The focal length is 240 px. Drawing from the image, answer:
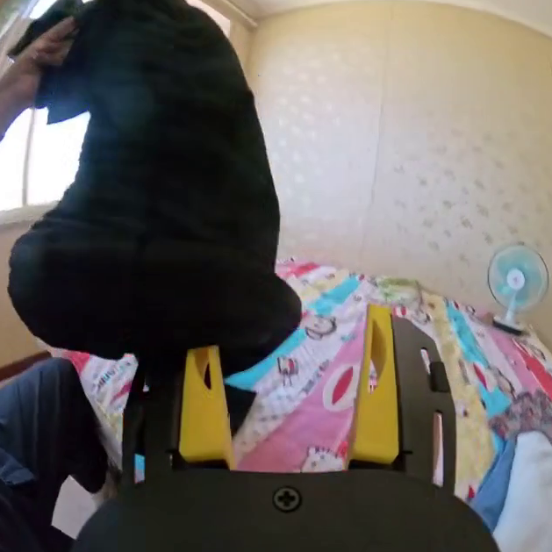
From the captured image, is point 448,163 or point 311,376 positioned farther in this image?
point 448,163

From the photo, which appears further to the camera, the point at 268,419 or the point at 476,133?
the point at 476,133

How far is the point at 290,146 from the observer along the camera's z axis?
2.035m

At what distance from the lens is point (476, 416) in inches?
17.82

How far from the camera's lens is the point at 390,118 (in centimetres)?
160.4

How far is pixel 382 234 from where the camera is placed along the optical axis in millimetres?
1778

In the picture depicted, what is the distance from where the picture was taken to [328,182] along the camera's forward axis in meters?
1.923

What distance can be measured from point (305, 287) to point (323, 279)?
25.9 centimetres

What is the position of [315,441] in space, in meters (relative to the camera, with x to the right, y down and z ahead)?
(0.074, 0.314, 0.395)

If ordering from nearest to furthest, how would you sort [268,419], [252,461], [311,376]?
[252,461]
[268,419]
[311,376]

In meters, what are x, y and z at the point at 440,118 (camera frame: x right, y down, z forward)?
(1.202, -1.239, 1.417)

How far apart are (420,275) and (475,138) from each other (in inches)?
45.75

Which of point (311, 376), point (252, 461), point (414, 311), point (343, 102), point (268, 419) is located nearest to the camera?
point (252, 461)

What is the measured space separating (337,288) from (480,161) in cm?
147.0

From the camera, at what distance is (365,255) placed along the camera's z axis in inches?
73.03

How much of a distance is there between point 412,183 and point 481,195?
1.737 ft

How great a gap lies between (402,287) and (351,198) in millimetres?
827

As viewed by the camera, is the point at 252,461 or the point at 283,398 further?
the point at 283,398

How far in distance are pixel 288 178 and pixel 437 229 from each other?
1.287 meters

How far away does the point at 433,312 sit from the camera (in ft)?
4.015

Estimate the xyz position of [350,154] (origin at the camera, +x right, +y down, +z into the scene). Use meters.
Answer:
(0.580, -0.982, 1.808)

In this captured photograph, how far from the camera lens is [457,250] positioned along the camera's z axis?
151.3 cm

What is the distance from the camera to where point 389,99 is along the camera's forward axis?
157.4 centimetres
